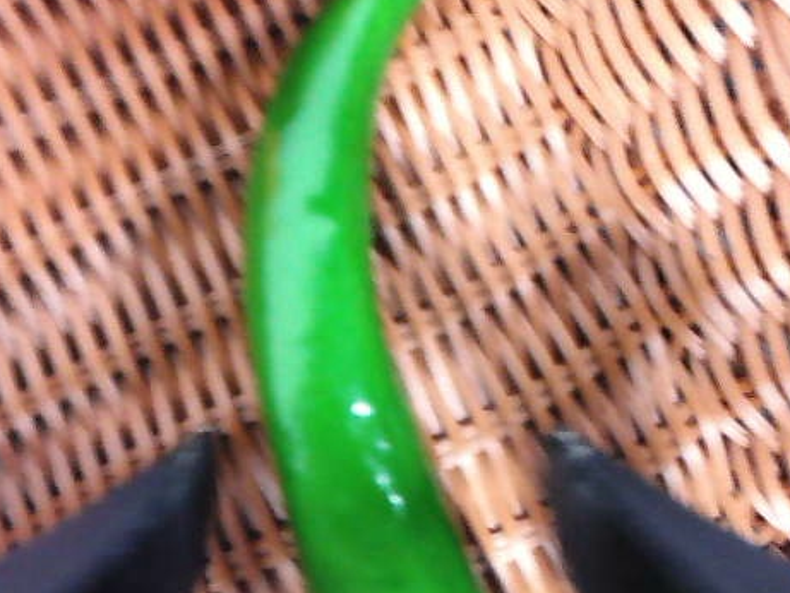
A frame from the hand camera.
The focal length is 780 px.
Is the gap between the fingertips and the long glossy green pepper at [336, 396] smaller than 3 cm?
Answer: Yes
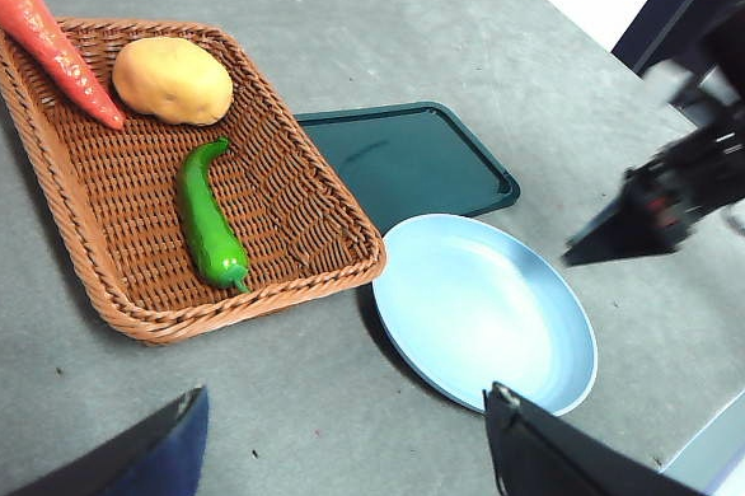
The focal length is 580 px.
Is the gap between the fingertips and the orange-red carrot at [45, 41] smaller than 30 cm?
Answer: No
